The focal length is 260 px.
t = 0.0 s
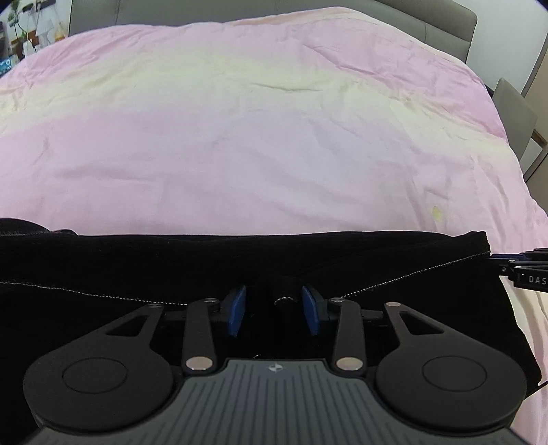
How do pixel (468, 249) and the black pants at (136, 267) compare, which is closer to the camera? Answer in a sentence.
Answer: Of pixel (468, 249) and the black pants at (136, 267), the lower depth value goes to the black pants at (136, 267).
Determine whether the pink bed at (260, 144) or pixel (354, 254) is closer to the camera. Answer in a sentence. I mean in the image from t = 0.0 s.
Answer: Of the two, the pink bed at (260, 144) and pixel (354, 254), the one nearest the camera is pixel (354, 254).
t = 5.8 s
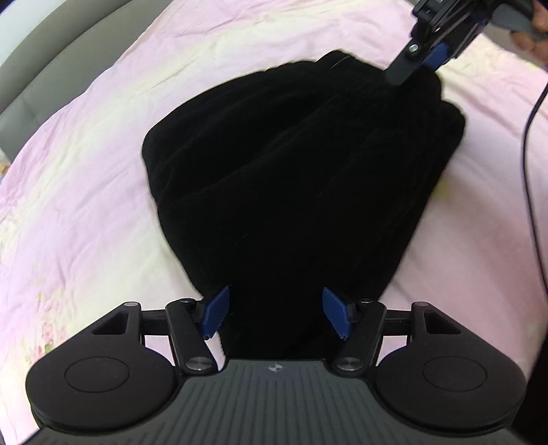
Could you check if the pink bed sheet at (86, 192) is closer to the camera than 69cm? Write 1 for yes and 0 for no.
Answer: 1
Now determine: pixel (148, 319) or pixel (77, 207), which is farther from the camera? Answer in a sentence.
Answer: From the camera's viewpoint, the farther of pixel (148, 319) and pixel (77, 207) is pixel (77, 207).
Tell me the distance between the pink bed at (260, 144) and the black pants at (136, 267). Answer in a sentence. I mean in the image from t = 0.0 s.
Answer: The 3D distance between the pink bed at (260, 144) and the black pants at (136, 267) comes to 21.0cm.
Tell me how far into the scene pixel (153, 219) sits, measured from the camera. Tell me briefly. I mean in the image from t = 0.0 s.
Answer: The camera sees pixel (153, 219) at a depth of 20.9cm.
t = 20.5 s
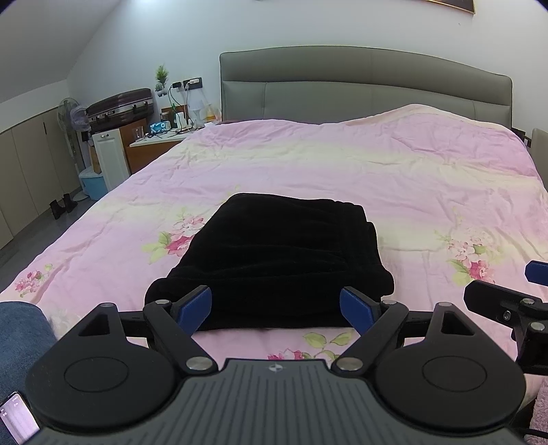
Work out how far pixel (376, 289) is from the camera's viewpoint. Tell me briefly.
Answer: The picture puts pixel (376, 289) at a depth of 30.4cm.
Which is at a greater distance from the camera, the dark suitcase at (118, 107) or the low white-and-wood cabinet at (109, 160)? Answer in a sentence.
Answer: In this photo, of the dark suitcase at (118, 107) and the low white-and-wood cabinet at (109, 160), the more distant one is the low white-and-wood cabinet.
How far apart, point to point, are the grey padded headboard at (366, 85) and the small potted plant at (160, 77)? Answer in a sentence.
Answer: Between the grey padded headboard at (366, 85) and the small potted plant at (160, 77), the distance is 162.7cm.
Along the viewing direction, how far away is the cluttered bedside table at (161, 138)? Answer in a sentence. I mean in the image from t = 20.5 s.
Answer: The camera sees the cluttered bedside table at (161, 138) at a depth of 160.4cm.
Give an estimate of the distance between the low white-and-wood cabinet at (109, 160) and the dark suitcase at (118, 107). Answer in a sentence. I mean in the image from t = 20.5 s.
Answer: The segment joining the low white-and-wood cabinet at (109, 160) and the dark suitcase at (118, 107) has a length of 46.5cm.
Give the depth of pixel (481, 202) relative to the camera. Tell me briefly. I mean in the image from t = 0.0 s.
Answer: The picture puts pixel (481, 202) at a depth of 33.4cm.
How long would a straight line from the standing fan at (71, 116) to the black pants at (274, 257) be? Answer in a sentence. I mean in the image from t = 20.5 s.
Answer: The segment joining the standing fan at (71, 116) and the black pants at (274, 257) has a length of 287.3cm.
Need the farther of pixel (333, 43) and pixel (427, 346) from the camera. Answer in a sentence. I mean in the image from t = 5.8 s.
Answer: Between pixel (333, 43) and pixel (427, 346), the more distant from the lens is pixel (333, 43).
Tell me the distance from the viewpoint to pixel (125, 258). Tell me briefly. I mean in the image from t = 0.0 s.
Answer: Pixel (125, 258) sits 13.7cm from the camera.
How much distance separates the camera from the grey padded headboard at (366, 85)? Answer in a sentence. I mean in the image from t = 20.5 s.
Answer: The distance between the lens and the grey padded headboard at (366, 85) is 122.6cm.
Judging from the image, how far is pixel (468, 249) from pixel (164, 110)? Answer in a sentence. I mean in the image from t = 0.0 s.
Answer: A straight line from pixel (468, 249) to pixel (164, 110) would be 40.6cm long.
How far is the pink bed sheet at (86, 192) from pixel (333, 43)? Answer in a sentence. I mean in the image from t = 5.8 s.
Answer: Measured in 3D, the distance from the pink bed sheet at (86, 192) to pixel (333, 43) is 52.7cm.
